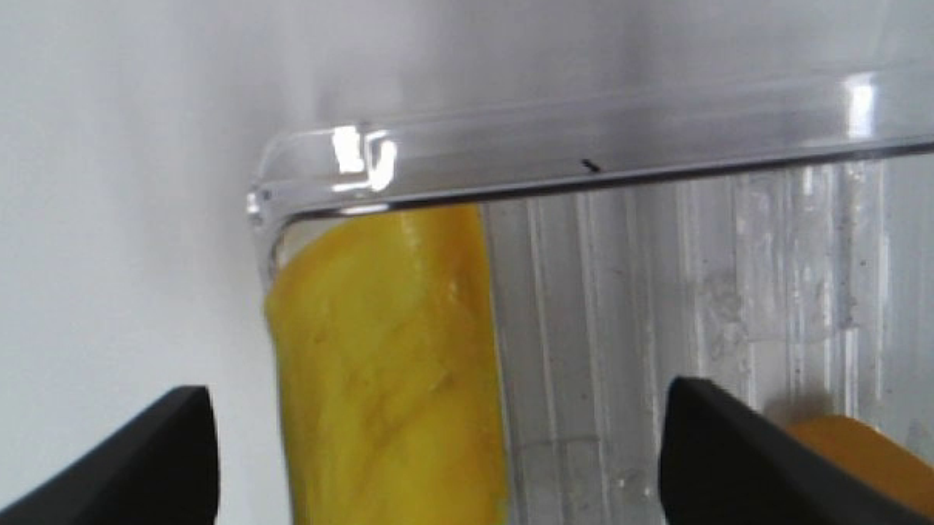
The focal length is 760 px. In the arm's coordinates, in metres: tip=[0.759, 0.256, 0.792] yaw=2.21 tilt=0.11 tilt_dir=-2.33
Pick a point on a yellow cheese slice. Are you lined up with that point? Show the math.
Yellow cheese slice: pixel (380, 312)
Where the gripper would land: (437, 324)
Offset right in the picture ≈ -0.011 m
Offset up in the picture ≈ 0.006 m
Picture right, in the arm's axes = (cos(yaw), sin(yaw)) = (cos(2.21), sin(2.21)) = (-0.597, 0.803)
Picture up, in the arm's axes = (-sin(yaw), cos(yaw)) = (-0.803, -0.597)
Move = offset right · picture right + offset up · picture up = -0.011 · (-0.597, 0.803) + 0.006 · (-0.803, -0.597) = (0.002, -0.012) m
Target = tip + move = (0.759, 0.256) + (0.002, -0.012) = (0.761, 0.244) m
Distance to move = √(0.002² + (-0.012)²) = 0.012 m
Lined up (within 0.02 m)? 0.012 < 0.02, so yes
